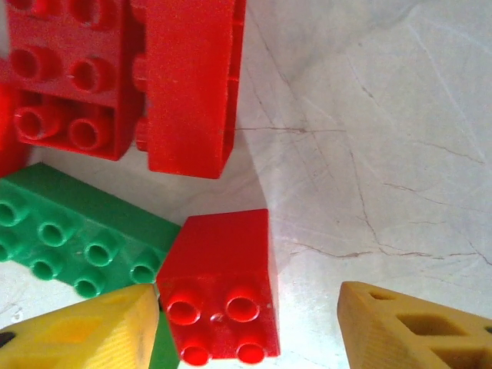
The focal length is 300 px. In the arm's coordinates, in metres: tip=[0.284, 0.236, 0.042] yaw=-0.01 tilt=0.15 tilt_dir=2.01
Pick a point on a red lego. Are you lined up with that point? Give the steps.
Red lego: at (187, 72)
Going straight down, the gripper lands at: (247, 299)
Gap right in the image ~ -0.013 m
Gap up in the image ~ 0.066 m
Image right, in the arm's axes = (cos(yaw), sin(yaw)) = (cos(-0.01), sin(-0.01)) = (1.000, -0.010)
Image up, in the arm's axes = (-sin(yaw), cos(yaw)) = (0.010, 1.000)
Move = gap right * image right + gap up * image up = -0.013 * (1.000, -0.010) + 0.066 * (0.010, 1.000) = (-0.012, 0.066) m
New position = tip + move = (0.284, 0.236) + (-0.012, 0.066) = (0.272, 0.302) m
Length of the move = sqrt((-0.012)**2 + 0.066**2) = 0.067 m
Lined up (within 0.02 m)? 0.067 >= 0.02, so no
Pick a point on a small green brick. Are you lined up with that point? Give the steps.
Small green brick: at (67, 230)
Going straight down, the gripper lands at: (247, 299)
Gap right in the image ~ -0.059 m
Gap up in the image ~ 0.019 m
Image right, in the arm's axes = (cos(yaw), sin(yaw)) = (cos(-0.01), sin(-0.01)) = (1.000, -0.010)
Image up, in the arm's axes = (-sin(yaw), cos(yaw)) = (0.010, 1.000)
Move = gap right * image right + gap up * image up = -0.059 * (1.000, -0.010) + 0.019 * (0.010, 1.000) = (-0.059, 0.020) m
New position = tip + move = (0.284, 0.236) + (-0.059, 0.020) = (0.225, 0.256) m
Length of the move = sqrt((-0.059)**2 + 0.020**2) = 0.062 m
Lined up (within 0.02 m)? 0.062 >= 0.02, so no
